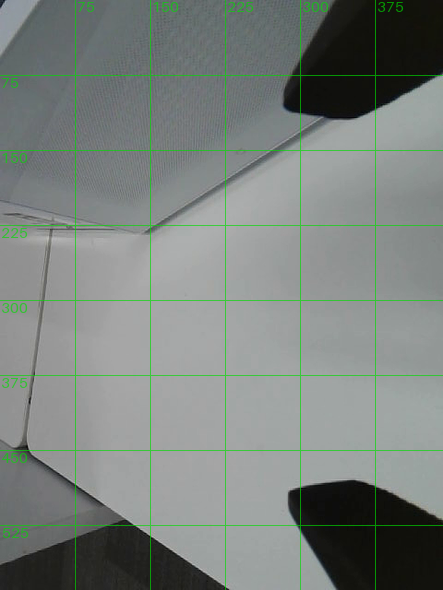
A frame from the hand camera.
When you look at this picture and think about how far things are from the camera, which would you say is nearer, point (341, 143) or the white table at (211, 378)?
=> Point (341, 143).
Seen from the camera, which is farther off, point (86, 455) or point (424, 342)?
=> Point (86, 455).
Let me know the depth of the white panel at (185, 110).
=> 39.2 cm.
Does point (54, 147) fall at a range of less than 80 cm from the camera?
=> Yes.
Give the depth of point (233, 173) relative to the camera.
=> 48.3 cm.
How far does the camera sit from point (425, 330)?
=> 35.6 cm.
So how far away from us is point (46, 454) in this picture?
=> 62.6 cm.
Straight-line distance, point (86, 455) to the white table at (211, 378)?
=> 19.2 cm.
